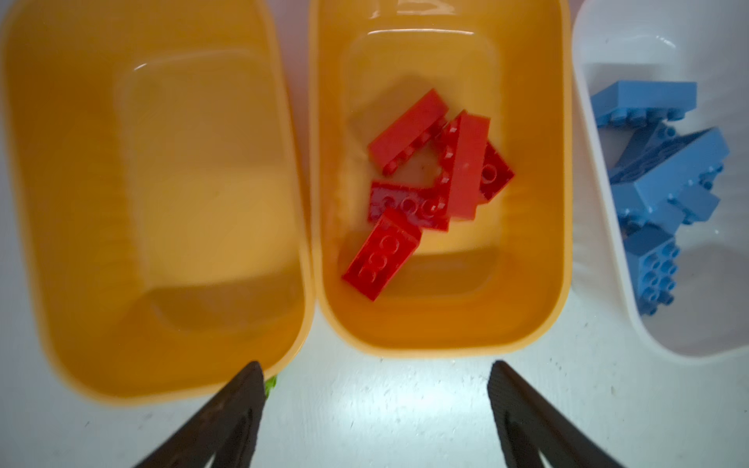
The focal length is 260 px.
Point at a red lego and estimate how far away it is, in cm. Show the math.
Pixel: (393, 239)
Endpoints: (356, 288), (407, 220)
Span in pixels = sqrt((407 - 356)^2 + (288 - 220)^2) = 85 px
Actual span ≈ 6.4 cm
Depth = focal length * actual span / span in pixels = 260 * 6.4 / 85 = 19.6 cm
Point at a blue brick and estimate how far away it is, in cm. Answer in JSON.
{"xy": [669, 168], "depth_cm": 16.8}
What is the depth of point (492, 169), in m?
0.202
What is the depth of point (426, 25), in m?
0.216
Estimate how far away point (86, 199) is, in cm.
18.5
